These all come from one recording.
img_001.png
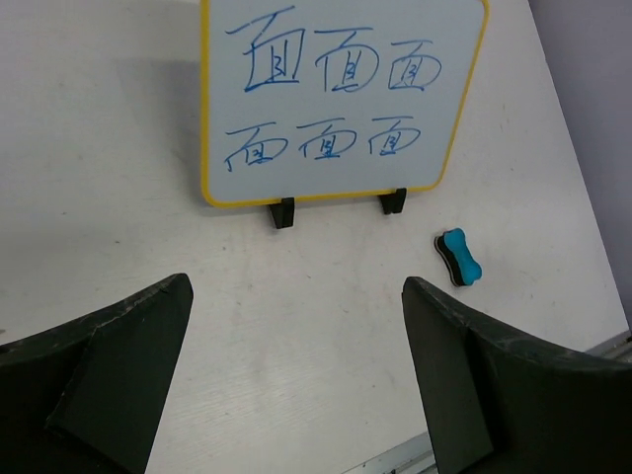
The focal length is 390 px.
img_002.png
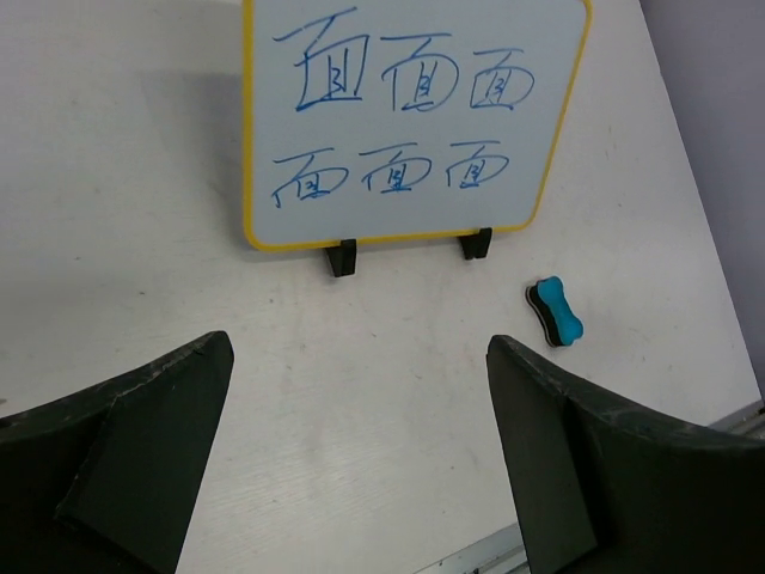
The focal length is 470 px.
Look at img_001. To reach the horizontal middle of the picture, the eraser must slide left.
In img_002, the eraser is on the right.
